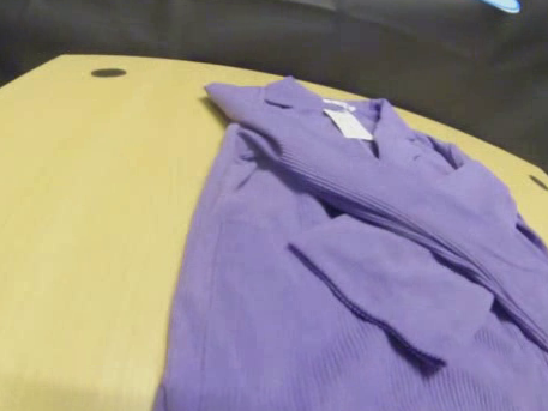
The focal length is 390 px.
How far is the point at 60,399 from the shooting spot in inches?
5.42

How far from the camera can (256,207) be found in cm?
30.9

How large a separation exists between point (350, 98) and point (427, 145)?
234 mm

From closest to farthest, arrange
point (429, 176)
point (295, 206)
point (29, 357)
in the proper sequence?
1. point (29, 357)
2. point (295, 206)
3. point (429, 176)

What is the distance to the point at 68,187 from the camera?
28.6 cm

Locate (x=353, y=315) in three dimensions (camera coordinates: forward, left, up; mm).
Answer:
(238, -53, -79)

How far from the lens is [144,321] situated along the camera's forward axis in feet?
0.635

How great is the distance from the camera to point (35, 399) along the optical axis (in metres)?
0.133

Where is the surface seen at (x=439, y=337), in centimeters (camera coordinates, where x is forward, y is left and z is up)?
(22.7, -11.4, -9.3)

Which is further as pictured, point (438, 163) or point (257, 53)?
point (257, 53)

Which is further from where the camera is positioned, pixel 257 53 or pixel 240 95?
pixel 257 53

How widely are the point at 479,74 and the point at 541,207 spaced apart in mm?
394

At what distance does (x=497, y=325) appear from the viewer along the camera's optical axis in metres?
0.262

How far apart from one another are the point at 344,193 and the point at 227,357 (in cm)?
19.1

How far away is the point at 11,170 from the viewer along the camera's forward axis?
0.954 feet

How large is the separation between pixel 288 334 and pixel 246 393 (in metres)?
0.051

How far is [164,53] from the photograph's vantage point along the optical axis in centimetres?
78.9
